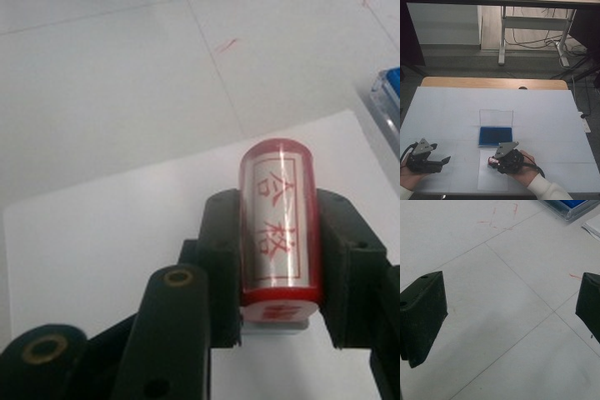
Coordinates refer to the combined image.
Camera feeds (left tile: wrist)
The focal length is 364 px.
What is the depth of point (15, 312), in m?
0.123
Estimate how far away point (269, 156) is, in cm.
9.4
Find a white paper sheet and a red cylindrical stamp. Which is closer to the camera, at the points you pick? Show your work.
White paper sheet: pixel (107, 242), depth ≈ 13.3 cm
Red cylindrical stamp: pixel (278, 225), depth ≈ 8.6 cm
Depths: 8.6 < 13.3
Answer: red cylindrical stamp
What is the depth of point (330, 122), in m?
0.158
